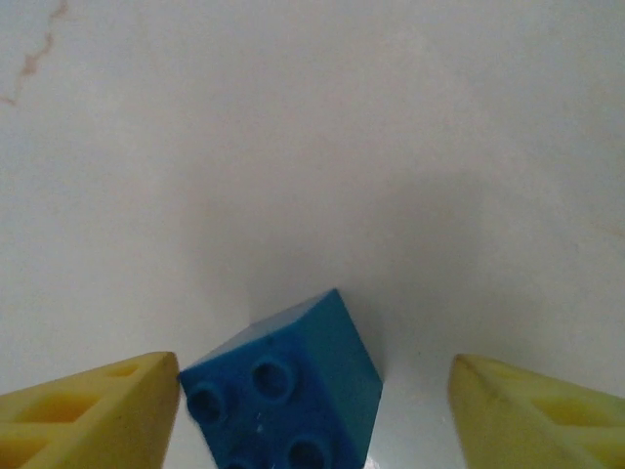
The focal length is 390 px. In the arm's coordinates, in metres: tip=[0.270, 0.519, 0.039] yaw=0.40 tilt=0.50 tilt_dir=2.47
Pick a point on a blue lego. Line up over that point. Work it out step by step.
Blue lego: pixel (285, 396)
Where the gripper would land: (316, 371)
Offset right in the image ≈ -0.001 m
Offset up in the image ≈ 0.004 m
Image right, in the arm's axes = (cos(yaw), sin(yaw)) = (cos(0.40), sin(0.40)) = (0.921, 0.389)
Image up, in the arm's axes = (-sin(yaw), cos(yaw)) = (-0.389, 0.921)
Move = offset right · image right + offset up · image up = -0.001 · (0.921, 0.389) + 0.004 · (-0.389, 0.921) = (-0.002, 0.003) m
Target = tip + move = (0.270, 0.519) + (-0.002, 0.003) = (0.268, 0.522) m
Length of the move = √((-0.002)² + 0.003²) = 0.004 m
Lined up before the move (within 0.02 m)? 0.004 < 0.02, so yes
